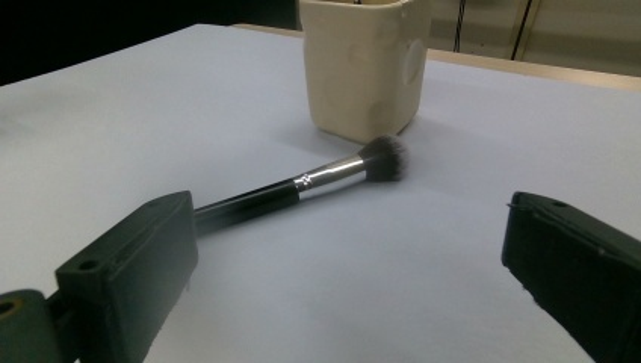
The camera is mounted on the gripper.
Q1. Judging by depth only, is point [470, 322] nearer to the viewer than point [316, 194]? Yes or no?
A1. yes

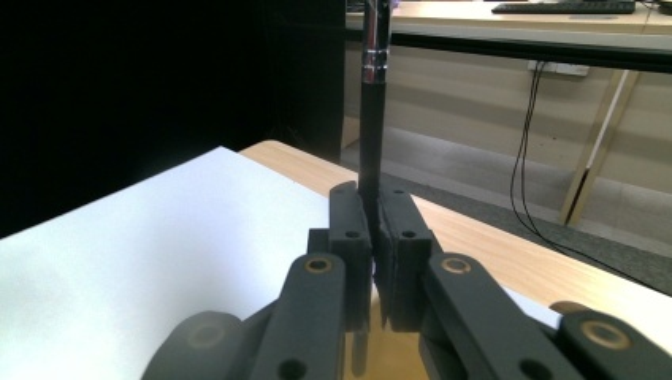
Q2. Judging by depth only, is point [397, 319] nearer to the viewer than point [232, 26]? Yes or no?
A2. yes

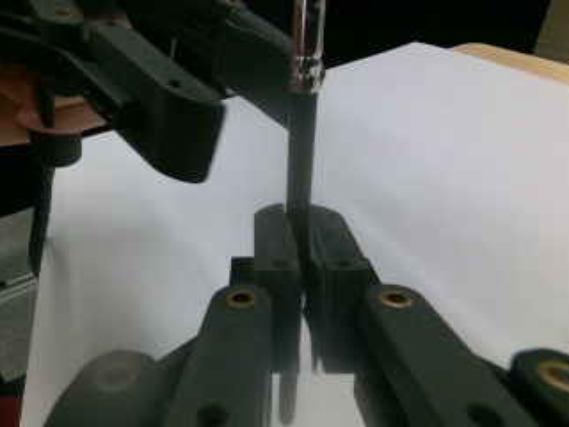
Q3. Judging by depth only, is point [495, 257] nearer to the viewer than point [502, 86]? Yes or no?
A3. yes

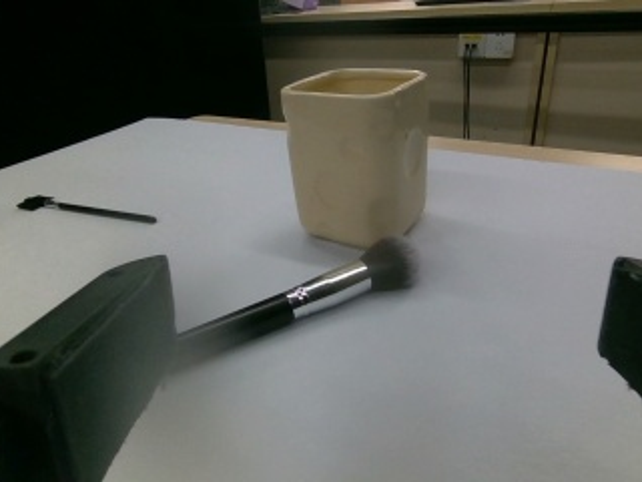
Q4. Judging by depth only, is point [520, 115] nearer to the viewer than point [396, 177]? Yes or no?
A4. no

